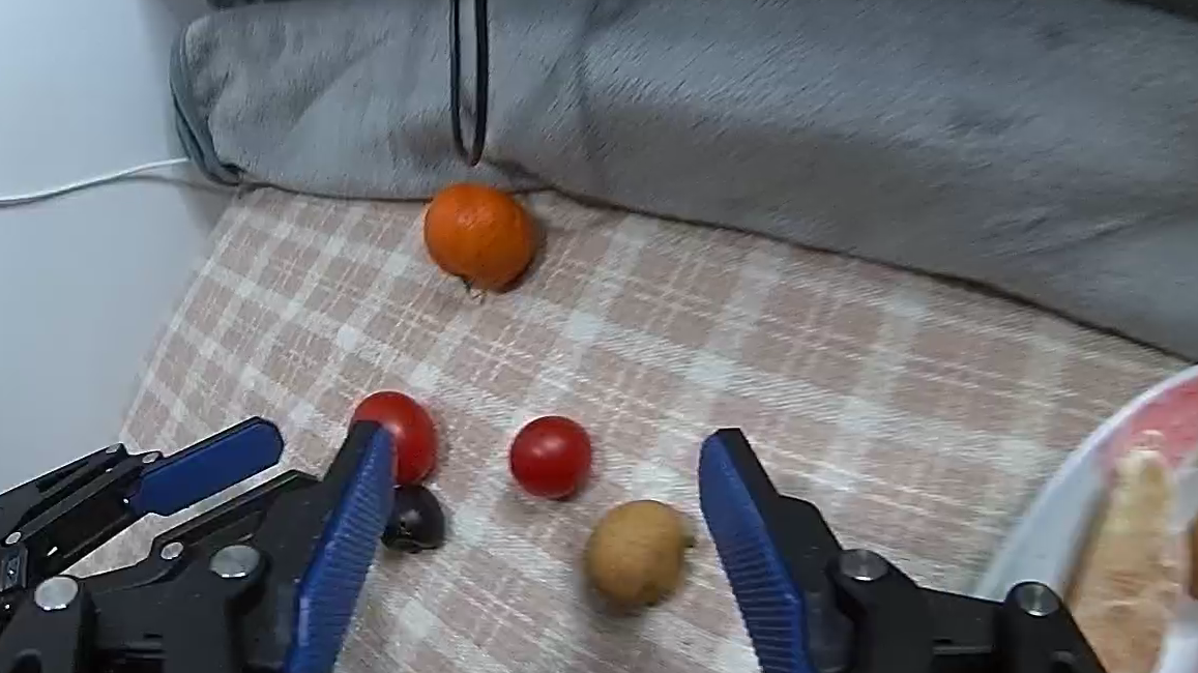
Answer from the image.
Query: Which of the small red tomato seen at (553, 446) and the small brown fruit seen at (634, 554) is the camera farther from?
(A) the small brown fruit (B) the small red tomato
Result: (B)
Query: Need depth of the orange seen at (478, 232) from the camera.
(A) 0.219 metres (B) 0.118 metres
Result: (A)
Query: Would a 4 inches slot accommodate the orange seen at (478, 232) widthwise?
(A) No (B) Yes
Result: (B)
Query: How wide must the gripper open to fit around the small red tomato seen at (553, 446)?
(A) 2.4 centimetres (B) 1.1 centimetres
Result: (A)
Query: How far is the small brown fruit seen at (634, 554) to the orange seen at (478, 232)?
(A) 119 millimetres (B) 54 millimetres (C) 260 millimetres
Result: (A)
